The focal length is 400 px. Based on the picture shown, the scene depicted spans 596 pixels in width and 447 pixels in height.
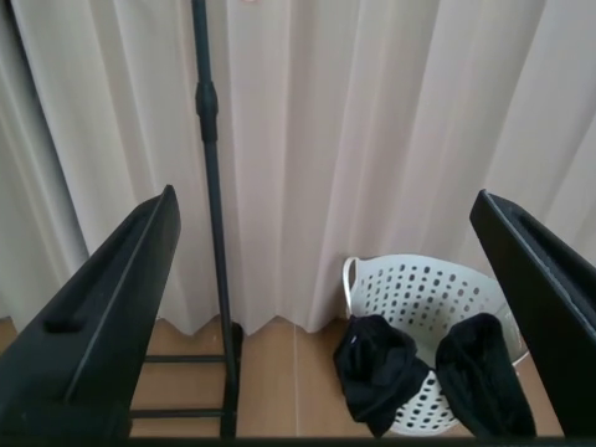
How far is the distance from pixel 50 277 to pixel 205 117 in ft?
2.70

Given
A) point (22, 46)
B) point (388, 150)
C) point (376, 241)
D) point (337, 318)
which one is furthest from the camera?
point (337, 318)

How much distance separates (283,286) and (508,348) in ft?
2.03

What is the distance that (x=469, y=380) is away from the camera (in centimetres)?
80.1

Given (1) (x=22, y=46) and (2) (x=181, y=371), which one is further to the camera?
(2) (x=181, y=371)

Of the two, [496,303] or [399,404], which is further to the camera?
[496,303]

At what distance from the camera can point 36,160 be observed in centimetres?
85.8

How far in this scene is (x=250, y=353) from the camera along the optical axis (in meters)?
1.23

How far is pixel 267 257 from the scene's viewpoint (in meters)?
1.14

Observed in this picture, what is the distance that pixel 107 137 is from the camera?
887mm

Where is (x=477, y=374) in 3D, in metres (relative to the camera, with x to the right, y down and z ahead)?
(0.353, 0.297, 0.795)

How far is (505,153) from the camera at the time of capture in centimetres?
90.2

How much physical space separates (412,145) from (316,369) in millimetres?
705

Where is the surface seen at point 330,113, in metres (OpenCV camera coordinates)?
(0.068, -0.228, 0.840)

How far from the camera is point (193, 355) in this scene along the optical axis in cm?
120.3

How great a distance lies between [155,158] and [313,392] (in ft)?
2.49

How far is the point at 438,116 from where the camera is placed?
0.85 meters

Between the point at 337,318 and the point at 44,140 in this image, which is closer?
the point at 44,140

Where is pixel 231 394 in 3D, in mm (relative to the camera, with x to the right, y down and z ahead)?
(-180, 460, 1089)

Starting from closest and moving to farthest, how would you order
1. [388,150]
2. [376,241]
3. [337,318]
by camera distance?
[388,150] → [376,241] → [337,318]

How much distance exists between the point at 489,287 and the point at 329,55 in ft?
2.37

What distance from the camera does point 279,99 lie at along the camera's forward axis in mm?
877

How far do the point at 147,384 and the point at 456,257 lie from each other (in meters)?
0.93
